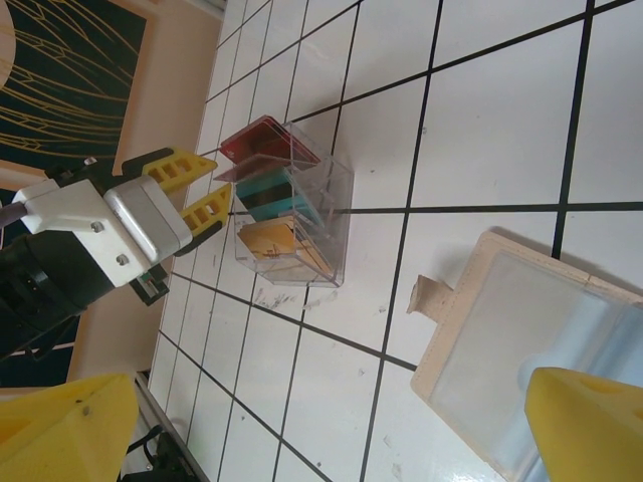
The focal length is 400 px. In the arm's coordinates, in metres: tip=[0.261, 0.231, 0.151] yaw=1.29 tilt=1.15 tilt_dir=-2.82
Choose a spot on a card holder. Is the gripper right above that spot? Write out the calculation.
Card holder: pixel (522, 351)
Spot straight below the gripper: (579, 392)
Offset right in the picture ≈ -0.018 m
Offset up in the picture ≈ 0.019 m
Picture right, in the arm's axes = (cos(yaw), sin(yaw)) = (cos(1.29), sin(1.29)) = (0.277, 0.961)
Picture up, in the arm's axes = (-sin(yaw), cos(yaw)) = (-0.961, 0.277)
Move = offset right × picture right + offset up × picture up = -0.018 × (0.277, 0.961) + 0.019 × (-0.961, 0.277) = (-0.023, -0.012) m
Goal = tip + move = (0.261, 0.231) + (-0.023, -0.012) = (0.238, 0.219) m
Distance to move = √((-0.023)² + (-0.012)²) = 0.026 m
Lined up (within 0.02 m)? 0.026 ≥ 0.02, so no
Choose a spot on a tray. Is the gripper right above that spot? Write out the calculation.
Tray: pixel (327, 216)
Spot straight below the gripper: (579, 392)
Offset right in the picture ≈ -0.150 m
Offset up in the picture ≈ 0.140 m
Picture right, in the arm's axes = (cos(yaw), sin(yaw)) = (cos(1.29), sin(1.29)) = (0.277, 0.961)
Picture up, in the arm's axes = (-sin(yaw), cos(yaw)) = (-0.961, 0.277)
Move = offset right × picture right + offset up × picture up = -0.150 × (0.277, 0.961) + 0.140 × (-0.961, 0.277) = (-0.176, -0.105) m
Goal = tip + move = (0.261, 0.231) + (-0.176, -0.105) = (0.085, 0.126) m
Distance to move = √((-0.176)² + (-0.105)²) = 0.205 m
Lined up (within 0.02 m)? 0.205 ≥ 0.02, so no
